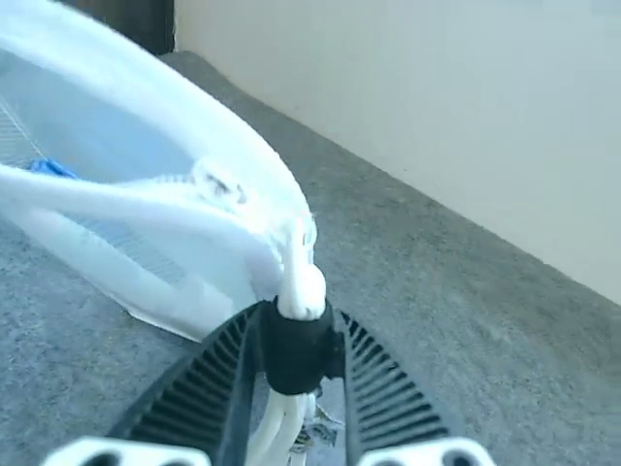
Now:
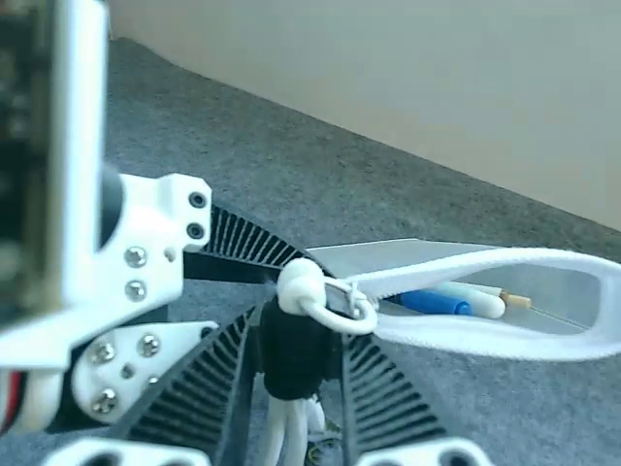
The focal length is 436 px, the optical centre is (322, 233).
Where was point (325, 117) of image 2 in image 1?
[396, 174]
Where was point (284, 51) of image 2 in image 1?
[363, 96]
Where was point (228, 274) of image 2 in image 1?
moved
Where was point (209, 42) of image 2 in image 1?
[280, 71]
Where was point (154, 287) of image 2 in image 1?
moved
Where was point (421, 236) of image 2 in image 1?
[504, 354]
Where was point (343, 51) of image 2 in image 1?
[433, 107]
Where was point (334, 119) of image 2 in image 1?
[406, 178]
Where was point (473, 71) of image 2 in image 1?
[593, 157]
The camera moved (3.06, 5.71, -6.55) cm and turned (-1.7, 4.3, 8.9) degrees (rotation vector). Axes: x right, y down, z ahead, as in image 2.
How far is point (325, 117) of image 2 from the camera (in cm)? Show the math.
In image 1: (396, 174)
Lens distortion: small
With the camera's turn undone = (396, 174) rotated by (1.7, -4.3, -8.9) degrees = (352, 153)
Disparity in y = 153 − 117 = 36 px
Pixels from centre = 153 − 233 = -80 px
Depth = (focal length × move down − pixels from centre × move ahead) ÷ disparity = (436 × 5.71 − (-80) × (-6.55)) ÷ 36 = (2489.56 − 524) ÷ 36 = 1965.56 ÷ 36 = 54.6 cm
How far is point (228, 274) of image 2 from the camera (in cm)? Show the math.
In image 1: it moved, so can't triangulate
Depth ≈ 15.5 cm
